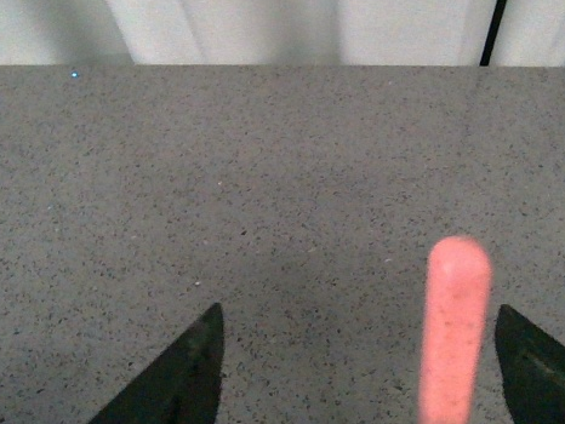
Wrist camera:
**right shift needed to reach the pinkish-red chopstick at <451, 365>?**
Yes

